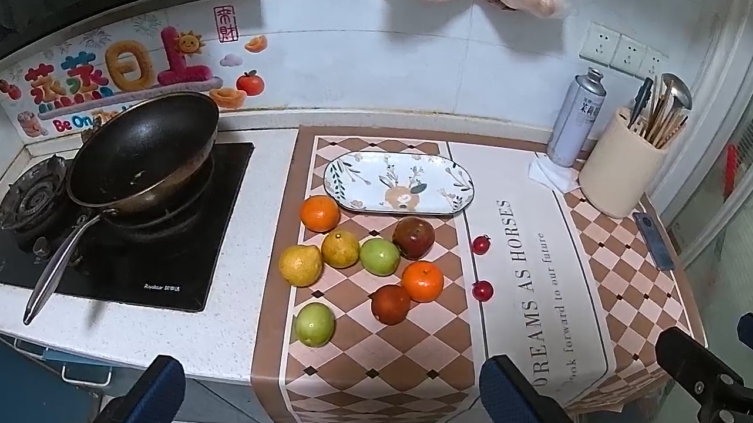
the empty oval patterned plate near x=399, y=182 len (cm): 28.7
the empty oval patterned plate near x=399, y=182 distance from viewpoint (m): 0.665
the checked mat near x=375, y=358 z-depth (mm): 481
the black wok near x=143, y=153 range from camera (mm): 654
